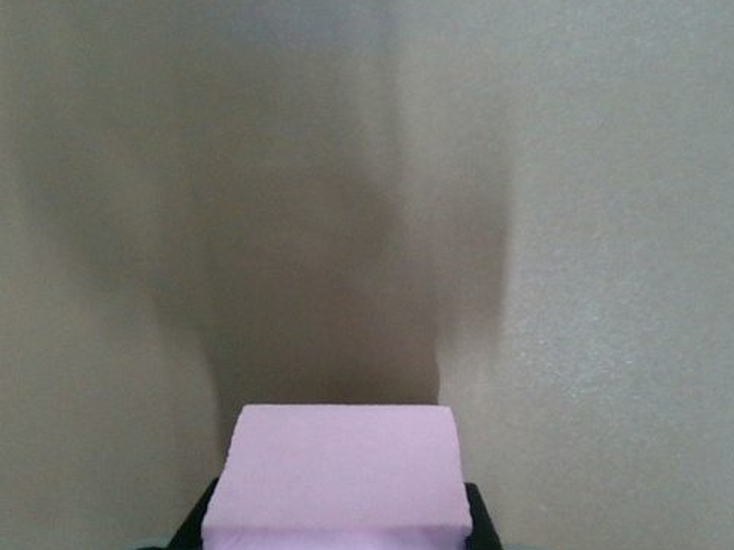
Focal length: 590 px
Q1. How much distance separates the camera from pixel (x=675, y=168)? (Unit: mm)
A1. 162

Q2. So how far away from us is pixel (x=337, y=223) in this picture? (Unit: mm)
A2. 178

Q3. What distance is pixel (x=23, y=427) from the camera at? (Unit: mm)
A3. 209

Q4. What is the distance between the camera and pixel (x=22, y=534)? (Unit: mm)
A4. 220

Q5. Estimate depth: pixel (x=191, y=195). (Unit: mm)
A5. 182

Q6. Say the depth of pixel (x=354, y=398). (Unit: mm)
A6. 190

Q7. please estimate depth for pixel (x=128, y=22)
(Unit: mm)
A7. 173

